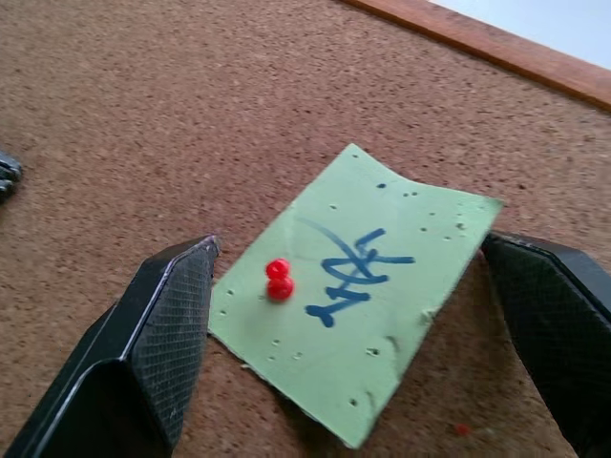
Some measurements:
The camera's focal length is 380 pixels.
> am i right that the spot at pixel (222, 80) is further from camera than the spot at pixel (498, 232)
yes
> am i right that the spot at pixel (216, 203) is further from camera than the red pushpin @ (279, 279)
yes
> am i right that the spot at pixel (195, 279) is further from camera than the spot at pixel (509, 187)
no
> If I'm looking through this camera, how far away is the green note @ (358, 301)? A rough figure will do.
about 10 centimetres
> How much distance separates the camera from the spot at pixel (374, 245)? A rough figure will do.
about 11 centimetres
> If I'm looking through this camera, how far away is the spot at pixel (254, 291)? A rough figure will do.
about 10 centimetres
